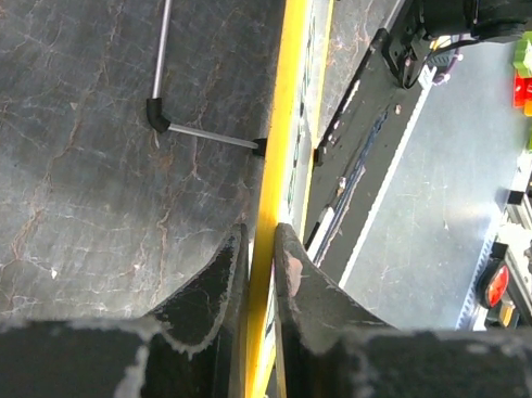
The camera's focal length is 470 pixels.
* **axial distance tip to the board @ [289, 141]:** 1.6 centimetres
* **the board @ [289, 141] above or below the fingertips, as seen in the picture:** above
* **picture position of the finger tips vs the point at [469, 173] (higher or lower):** lower
